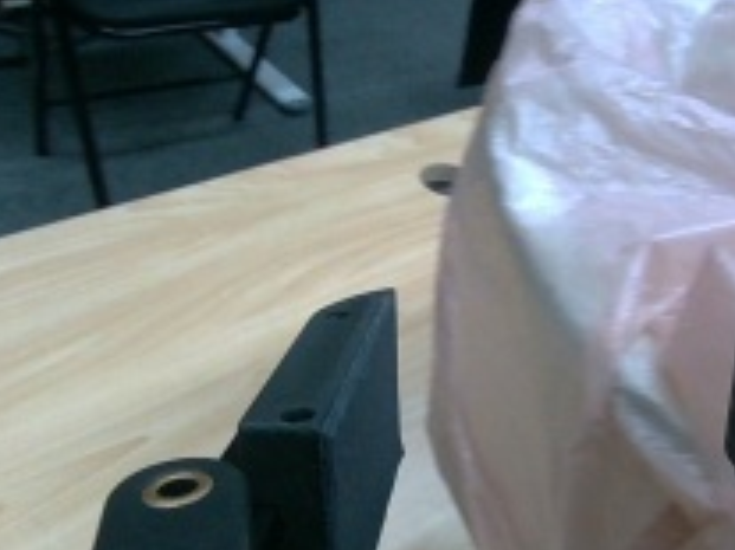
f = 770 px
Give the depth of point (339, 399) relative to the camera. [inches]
3.2 in
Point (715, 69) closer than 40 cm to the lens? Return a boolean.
True
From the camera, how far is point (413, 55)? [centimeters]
216.9 cm
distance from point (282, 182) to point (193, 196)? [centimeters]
6.8 cm
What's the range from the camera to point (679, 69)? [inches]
9.1 in
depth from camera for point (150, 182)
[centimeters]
162.9 cm
